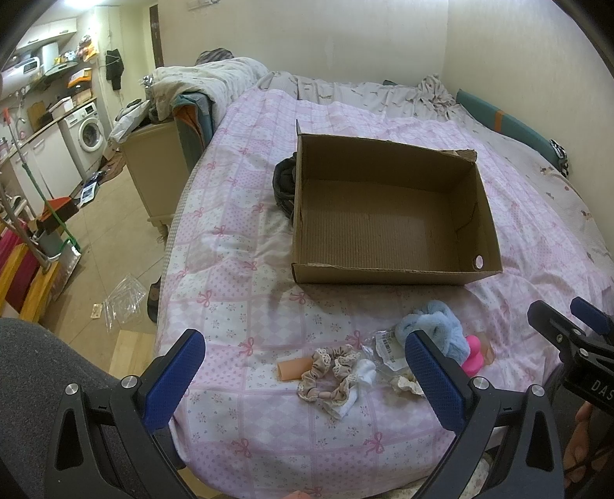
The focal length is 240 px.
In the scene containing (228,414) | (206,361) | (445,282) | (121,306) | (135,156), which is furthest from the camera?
(121,306)

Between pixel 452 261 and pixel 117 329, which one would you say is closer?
pixel 452 261

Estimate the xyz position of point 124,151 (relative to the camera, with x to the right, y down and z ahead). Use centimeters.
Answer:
(-71.8, -39.8, 68.6)

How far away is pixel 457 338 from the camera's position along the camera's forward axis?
0.677 feet

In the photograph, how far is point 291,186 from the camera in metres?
0.42

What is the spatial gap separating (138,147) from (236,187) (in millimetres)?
609

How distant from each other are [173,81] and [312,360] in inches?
26.63

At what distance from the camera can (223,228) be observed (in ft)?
1.24

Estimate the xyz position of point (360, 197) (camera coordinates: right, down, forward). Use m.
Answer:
(0.089, -0.087, 0.386)

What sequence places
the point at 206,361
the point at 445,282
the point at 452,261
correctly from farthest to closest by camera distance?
the point at 452,261, the point at 445,282, the point at 206,361

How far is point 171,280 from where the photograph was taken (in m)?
0.35

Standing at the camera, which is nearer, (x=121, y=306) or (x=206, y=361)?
(x=206, y=361)

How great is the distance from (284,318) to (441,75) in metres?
2.05

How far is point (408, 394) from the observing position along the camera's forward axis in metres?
0.21

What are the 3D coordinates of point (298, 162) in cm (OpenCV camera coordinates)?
(-1.1, -10.8, 28.3)

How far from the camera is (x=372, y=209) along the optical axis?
1.245 feet

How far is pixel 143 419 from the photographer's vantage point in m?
0.05

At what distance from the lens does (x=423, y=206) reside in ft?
1.26

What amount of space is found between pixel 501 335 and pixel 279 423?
325mm

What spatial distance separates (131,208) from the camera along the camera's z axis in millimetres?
1257

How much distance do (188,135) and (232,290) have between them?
446 mm

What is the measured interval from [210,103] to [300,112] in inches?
16.43
